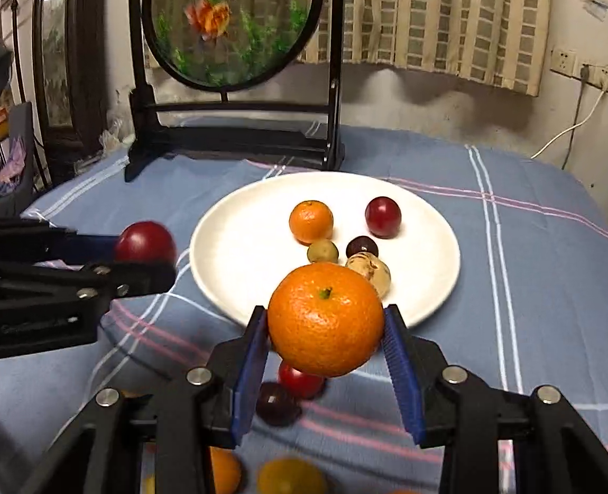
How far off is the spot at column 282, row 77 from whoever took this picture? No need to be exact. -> The camera's distance to the spot at column 282, row 77 comes out to 103 centimetres.
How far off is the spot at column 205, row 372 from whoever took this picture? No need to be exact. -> The camera's distance to the spot at column 205, row 372 comes out to 8 centimetres.
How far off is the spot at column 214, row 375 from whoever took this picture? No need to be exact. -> The camera's distance to the spot at column 214, row 375 comes out to 8 centimetres.
